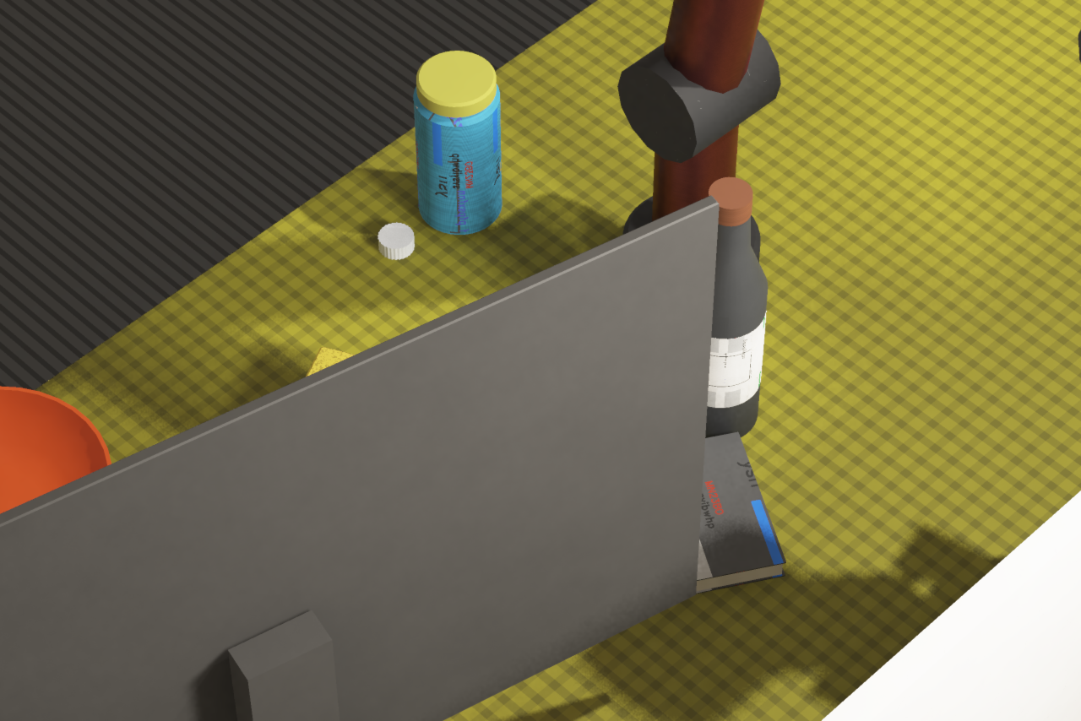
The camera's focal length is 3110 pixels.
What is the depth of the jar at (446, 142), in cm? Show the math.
True size ≈ 6.3 cm
Endpoints: (415, 143), (500, 141)
Size in the image = sqrt((500 - 415)^2 + (143 - 141)^2) = 85 px
Distance = focal length * true size / size in the image = 3110 * 6.3 / 85 = 230.5 cm
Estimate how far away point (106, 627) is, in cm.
171.9
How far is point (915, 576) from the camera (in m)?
2.174
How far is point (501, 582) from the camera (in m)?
1.905
